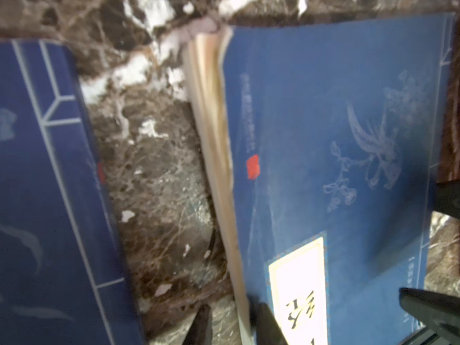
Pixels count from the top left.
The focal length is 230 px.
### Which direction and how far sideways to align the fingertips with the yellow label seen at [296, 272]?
right: 30 millimeters

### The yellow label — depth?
around 104 millimeters

